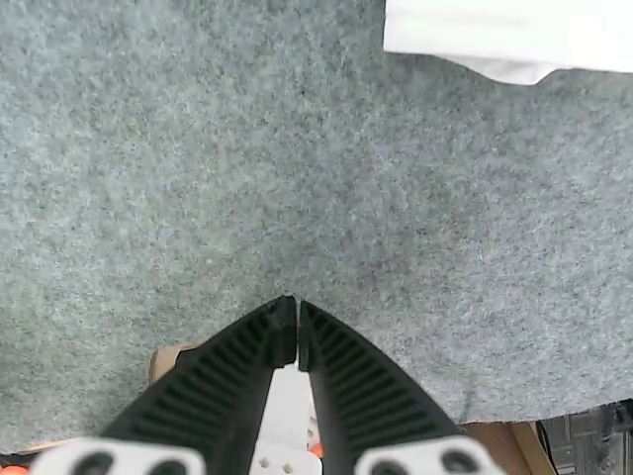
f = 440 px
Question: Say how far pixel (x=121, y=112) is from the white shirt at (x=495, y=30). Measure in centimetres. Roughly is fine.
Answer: 15 centimeters

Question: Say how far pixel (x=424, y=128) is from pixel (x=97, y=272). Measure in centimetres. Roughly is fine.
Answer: 17 centimeters

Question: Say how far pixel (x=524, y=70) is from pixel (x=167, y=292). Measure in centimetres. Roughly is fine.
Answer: 18 centimeters

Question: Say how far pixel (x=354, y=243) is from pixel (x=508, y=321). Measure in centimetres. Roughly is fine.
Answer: 9 centimeters

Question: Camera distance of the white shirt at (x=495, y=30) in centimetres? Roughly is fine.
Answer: 15 centimeters

